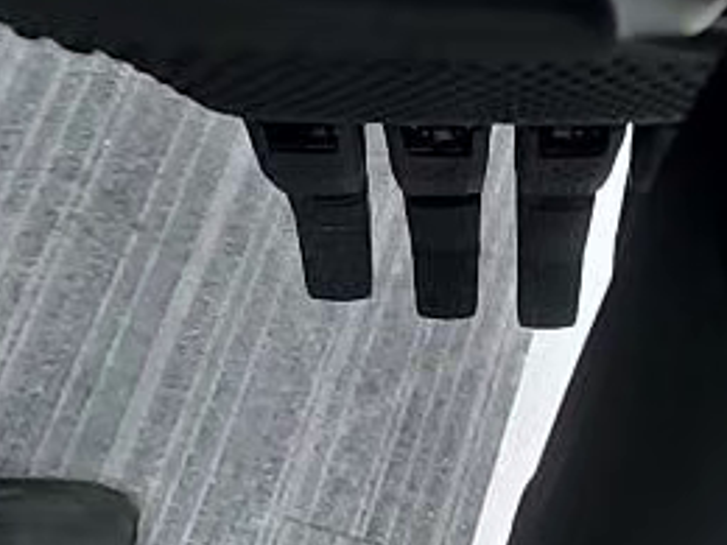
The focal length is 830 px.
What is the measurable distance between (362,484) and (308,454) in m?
0.048

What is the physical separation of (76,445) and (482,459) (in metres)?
0.301

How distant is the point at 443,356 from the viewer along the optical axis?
0.677 m

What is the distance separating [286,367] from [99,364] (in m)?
0.126

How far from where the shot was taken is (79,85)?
2.078ft

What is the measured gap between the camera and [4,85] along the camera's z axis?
2.033 ft

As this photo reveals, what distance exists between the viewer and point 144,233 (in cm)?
62.6

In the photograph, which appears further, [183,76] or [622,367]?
[183,76]

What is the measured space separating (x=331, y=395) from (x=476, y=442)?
12.8cm

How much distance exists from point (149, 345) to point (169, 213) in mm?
96

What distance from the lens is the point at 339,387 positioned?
64.6 cm

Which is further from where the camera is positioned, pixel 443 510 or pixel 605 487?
pixel 443 510

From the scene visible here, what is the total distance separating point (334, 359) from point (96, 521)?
0.199 m

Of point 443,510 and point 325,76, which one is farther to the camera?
point 443,510

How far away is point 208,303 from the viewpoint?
24.77 inches

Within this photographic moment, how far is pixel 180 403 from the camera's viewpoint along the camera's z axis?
23.99 inches

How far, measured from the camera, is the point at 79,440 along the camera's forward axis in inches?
23.09

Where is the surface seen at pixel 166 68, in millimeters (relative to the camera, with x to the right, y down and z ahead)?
(-16, -16, 74)

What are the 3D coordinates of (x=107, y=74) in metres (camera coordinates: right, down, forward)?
(-0.174, -0.136, 0.640)

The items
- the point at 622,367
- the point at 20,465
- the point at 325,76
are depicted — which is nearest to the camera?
the point at 622,367

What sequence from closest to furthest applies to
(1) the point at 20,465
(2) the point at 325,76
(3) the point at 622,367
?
(3) the point at 622,367, (2) the point at 325,76, (1) the point at 20,465

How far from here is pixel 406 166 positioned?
137mm

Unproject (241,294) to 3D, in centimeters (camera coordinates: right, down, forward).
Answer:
(-8.7, 1.7, 63.8)
